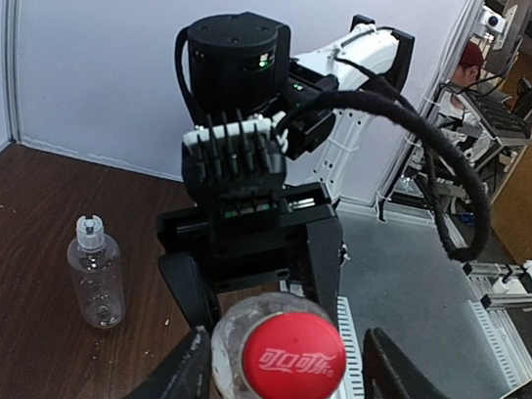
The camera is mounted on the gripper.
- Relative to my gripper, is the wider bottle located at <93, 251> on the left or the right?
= left
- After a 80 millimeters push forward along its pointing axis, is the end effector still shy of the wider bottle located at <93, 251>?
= Yes.
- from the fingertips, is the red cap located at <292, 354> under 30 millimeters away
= Yes.
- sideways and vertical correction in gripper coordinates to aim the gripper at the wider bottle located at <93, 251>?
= Left 221 millimeters, then down 129 millimeters.
